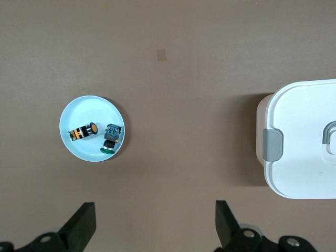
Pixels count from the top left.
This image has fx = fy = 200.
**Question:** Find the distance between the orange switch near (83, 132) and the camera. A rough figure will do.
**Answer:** 54 cm.

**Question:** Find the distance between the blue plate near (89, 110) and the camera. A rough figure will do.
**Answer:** 56 cm.

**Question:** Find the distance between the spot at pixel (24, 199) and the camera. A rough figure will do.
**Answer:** 63 cm.

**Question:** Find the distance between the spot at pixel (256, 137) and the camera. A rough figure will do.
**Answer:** 55 cm.

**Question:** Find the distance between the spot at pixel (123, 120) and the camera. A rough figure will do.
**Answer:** 54 cm.

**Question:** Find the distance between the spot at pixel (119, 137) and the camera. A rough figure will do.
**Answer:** 56 cm.

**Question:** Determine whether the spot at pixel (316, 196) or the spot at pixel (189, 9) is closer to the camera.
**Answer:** The spot at pixel (316, 196).

